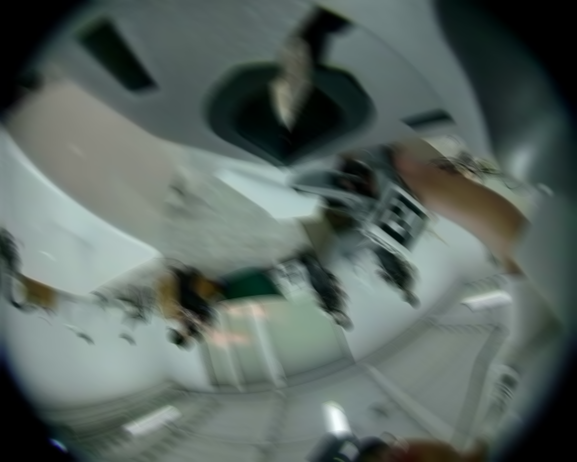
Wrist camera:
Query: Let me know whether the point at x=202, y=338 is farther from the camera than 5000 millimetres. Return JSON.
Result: {"value": false}
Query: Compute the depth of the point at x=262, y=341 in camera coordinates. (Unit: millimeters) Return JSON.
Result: {"value_mm": 2528}
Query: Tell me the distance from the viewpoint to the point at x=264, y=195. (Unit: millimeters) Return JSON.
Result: {"value_mm": 198}
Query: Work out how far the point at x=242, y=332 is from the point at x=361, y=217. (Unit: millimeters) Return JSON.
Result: {"value_mm": 3653}
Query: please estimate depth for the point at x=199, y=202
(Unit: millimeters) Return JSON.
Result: {"value_mm": 940}
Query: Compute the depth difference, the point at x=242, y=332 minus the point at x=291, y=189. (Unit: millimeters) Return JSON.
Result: {"value_mm": 2551}
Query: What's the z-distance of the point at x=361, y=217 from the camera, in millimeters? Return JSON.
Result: {"value_mm": 178}
